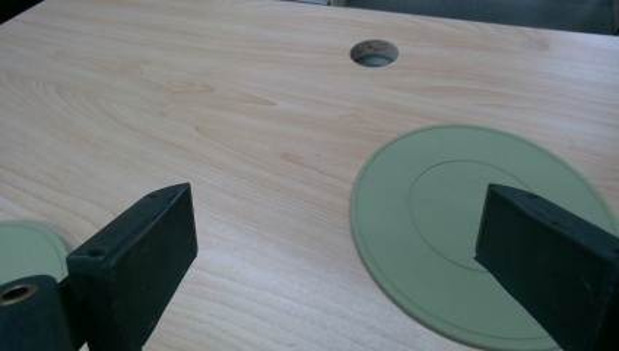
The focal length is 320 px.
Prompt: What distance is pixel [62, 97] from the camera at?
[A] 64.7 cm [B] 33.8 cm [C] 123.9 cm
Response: B

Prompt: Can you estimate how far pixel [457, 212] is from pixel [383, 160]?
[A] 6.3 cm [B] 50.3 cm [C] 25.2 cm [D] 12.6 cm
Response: A

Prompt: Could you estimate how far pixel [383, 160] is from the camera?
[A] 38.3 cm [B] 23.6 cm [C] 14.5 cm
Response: B

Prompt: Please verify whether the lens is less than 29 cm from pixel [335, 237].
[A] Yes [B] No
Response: A

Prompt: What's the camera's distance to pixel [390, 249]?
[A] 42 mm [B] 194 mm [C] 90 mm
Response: B

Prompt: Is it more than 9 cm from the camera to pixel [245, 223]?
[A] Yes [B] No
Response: A

